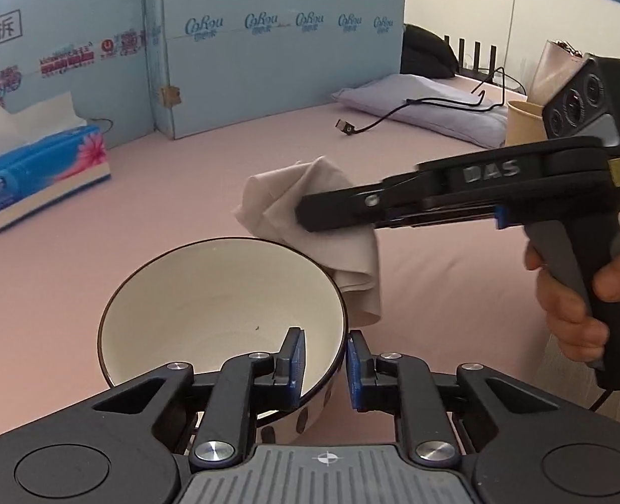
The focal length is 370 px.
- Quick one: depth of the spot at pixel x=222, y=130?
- 19.2 inches
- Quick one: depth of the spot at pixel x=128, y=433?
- 2.4 inches
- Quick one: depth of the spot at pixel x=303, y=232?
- 7.4 inches
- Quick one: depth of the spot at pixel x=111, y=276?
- 9.8 inches
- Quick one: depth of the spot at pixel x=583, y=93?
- 5.7 inches
